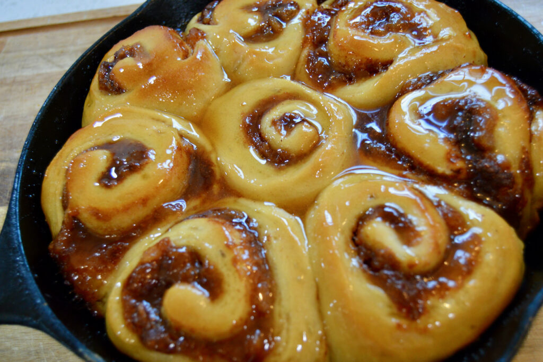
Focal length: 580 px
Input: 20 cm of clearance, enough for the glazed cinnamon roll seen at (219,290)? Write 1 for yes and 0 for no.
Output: 1
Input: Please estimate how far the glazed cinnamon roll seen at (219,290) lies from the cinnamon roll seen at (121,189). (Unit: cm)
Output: approx. 6.5 cm
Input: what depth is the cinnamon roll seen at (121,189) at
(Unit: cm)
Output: approx. 24.8 cm
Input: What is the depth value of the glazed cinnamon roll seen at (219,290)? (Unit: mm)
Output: approx. 220 mm
